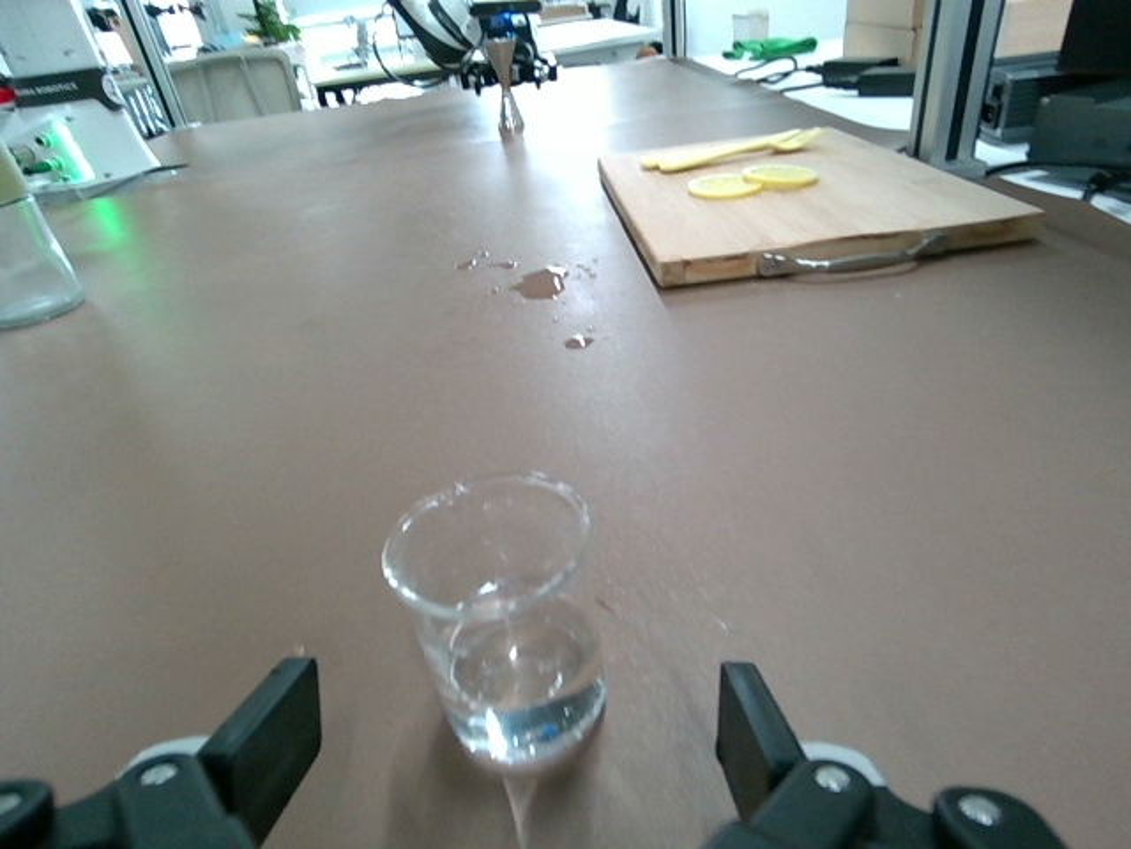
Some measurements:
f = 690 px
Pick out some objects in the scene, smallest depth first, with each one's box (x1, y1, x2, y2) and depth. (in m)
- clear drinking glass: [382, 472, 606, 771]; 0.201 m
- wooden cutting board: [599, 129, 1043, 287]; 0.472 m
- clear glass bottle: [0, 145, 85, 329]; 0.516 m
- lemon slice: [687, 173, 763, 200]; 0.522 m
- lemon slice: [742, 164, 818, 189]; 0.529 m
- yellow tongs: [640, 127, 824, 173]; 0.621 m
- black power adapter: [855, 67, 915, 97]; 0.924 m
- metal jigger: [486, 35, 525, 134]; 0.978 m
- black power adapter: [820, 57, 898, 90]; 1.043 m
- cardboard box: [843, 23, 922, 67]; 1.151 m

